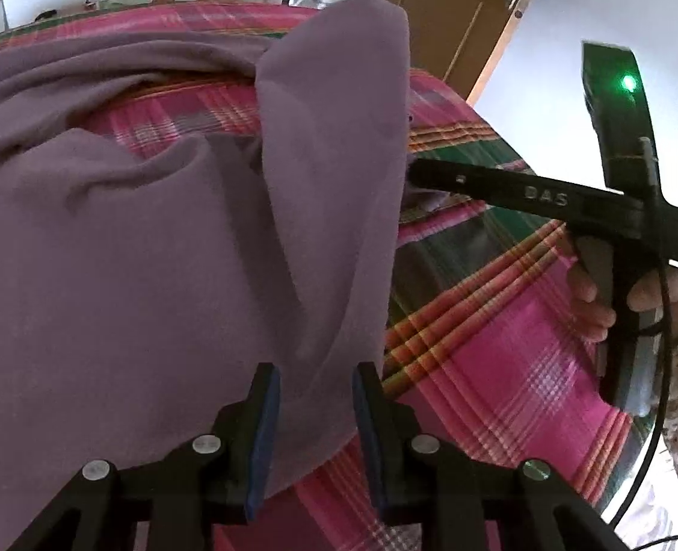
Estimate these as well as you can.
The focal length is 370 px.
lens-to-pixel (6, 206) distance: 142 millimeters
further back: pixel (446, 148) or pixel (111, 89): pixel (446, 148)
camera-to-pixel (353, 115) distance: 173 millimeters
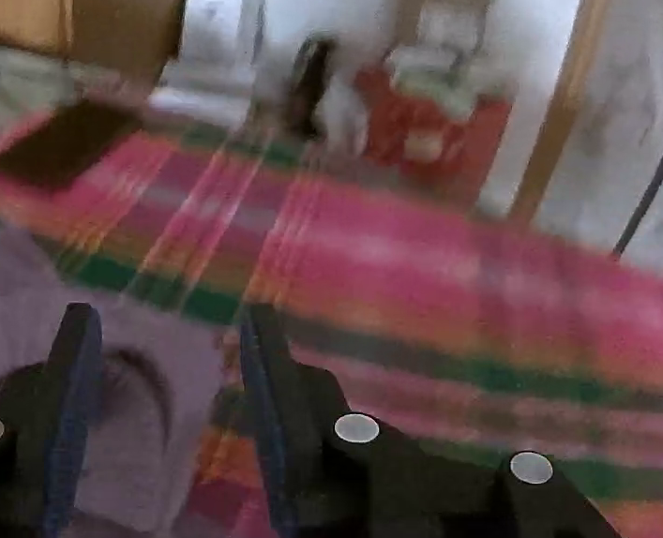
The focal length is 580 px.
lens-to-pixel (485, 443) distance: 350 millimeters
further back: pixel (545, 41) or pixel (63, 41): pixel (545, 41)
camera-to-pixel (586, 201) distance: 1726 millimeters
